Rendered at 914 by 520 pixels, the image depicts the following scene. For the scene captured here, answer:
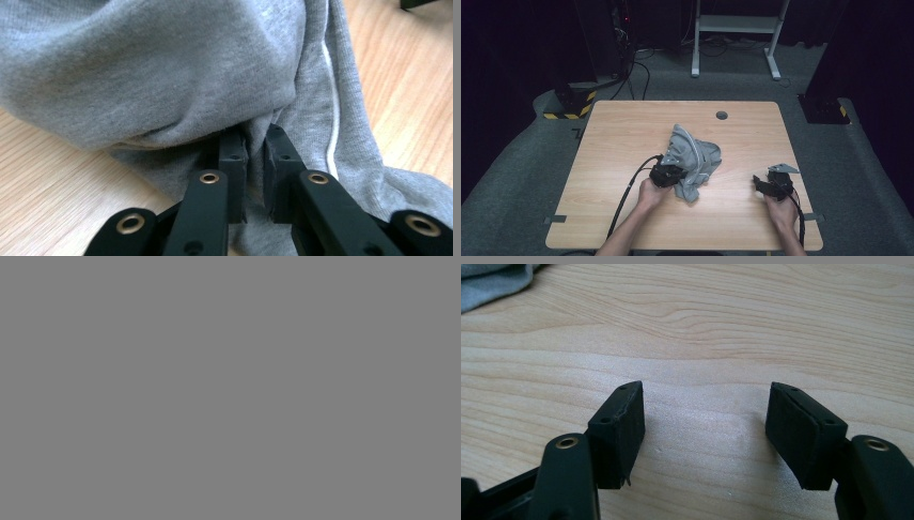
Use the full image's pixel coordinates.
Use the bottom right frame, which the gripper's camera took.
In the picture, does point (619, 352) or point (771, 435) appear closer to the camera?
point (771, 435)

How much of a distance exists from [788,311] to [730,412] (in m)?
0.08

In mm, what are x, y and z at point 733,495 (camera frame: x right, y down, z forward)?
(19, 43, 96)

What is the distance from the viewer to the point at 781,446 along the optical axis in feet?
0.27

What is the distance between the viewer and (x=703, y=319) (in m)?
0.14

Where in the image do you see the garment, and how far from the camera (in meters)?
[493,282], 0.151 meters

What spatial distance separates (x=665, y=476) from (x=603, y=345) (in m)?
0.08

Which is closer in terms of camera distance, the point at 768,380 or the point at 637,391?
the point at 637,391

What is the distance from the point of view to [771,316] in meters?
0.14

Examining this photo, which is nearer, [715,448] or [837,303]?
[715,448]

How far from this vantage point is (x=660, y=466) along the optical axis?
0.10 m

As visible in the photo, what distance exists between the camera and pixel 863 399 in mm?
118

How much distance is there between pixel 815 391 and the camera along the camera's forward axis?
0.395 feet

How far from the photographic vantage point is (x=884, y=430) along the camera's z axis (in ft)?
0.36

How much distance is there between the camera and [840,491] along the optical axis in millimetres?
65

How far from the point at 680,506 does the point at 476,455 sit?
0.306 ft

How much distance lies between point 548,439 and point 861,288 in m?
0.21

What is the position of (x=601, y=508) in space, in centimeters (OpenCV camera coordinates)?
(-3.4, 4.7, 9.3)
